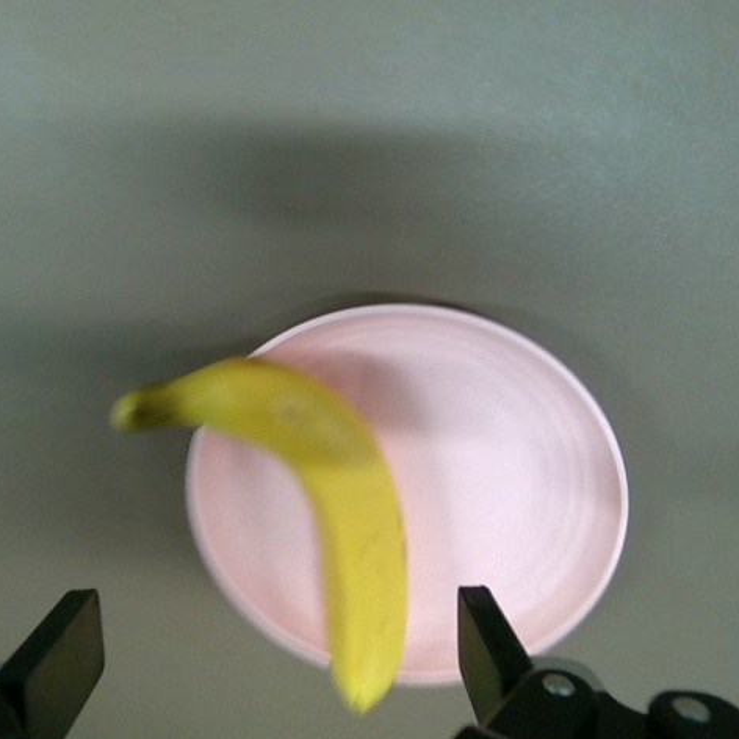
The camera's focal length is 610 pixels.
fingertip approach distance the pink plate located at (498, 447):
4.2 inches
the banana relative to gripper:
0.5 inches to the left, 1.6 inches up, 3.3 inches forward
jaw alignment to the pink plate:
3.6 inches to the right, 0.7 inches up
